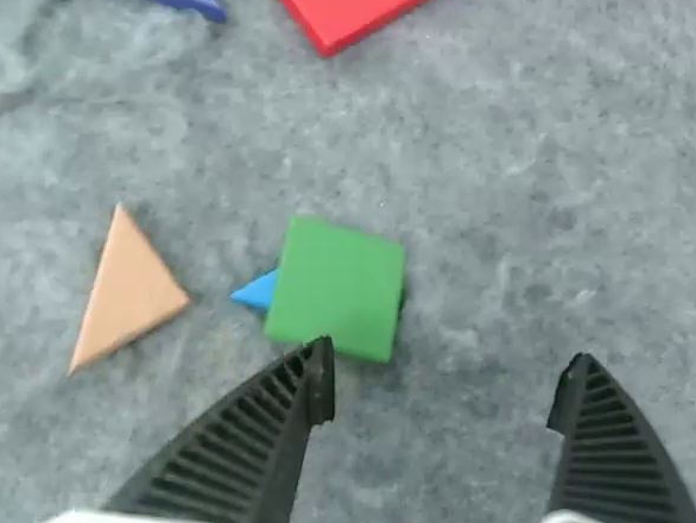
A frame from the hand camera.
The estimated depth of the green square @ (337, 289) from the camera is 14.8 centimeters.
Looking through the camera, the point at (181, 467) is about 8.5 centimeters away.
The difference in camera distance, the point at (639, 146) minus the point at (217, 320), is 4.0 centimeters.
From the viewpoint of this photo, the point at (639, 521) is 7.5 centimeters away.
In this image, the depth of the point at (390, 244) is roughly 15.4 centimeters.
